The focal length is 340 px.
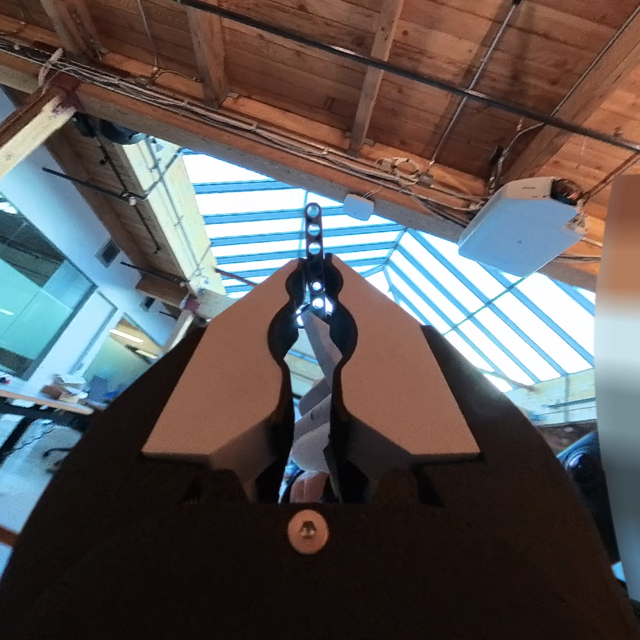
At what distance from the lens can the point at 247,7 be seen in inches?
86.20

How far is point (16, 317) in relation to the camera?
15.814 ft

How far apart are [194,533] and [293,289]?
0.074 meters

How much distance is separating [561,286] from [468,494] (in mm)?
5253

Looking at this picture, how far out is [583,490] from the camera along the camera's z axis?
173 mm

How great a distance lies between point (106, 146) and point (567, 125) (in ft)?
15.522

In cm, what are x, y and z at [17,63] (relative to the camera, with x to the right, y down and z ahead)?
(-253.6, -216.1, 268.0)

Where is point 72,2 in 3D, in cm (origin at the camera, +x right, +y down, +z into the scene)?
(-191.4, -246.4, 243.2)

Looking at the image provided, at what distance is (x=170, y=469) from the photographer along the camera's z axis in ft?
0.212

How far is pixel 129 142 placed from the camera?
119.61 inches

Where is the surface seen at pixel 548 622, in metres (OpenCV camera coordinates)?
(0.028, 0.036, 0.045)

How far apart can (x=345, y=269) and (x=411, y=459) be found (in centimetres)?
7.0

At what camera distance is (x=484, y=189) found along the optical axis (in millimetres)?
2774

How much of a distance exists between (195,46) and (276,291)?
3038 mm

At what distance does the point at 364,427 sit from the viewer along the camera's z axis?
0.071 meters

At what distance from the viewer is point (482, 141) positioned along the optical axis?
2.524 meters

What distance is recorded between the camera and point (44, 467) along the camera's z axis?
151.39 inches

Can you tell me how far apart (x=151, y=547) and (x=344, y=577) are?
1.07 inches
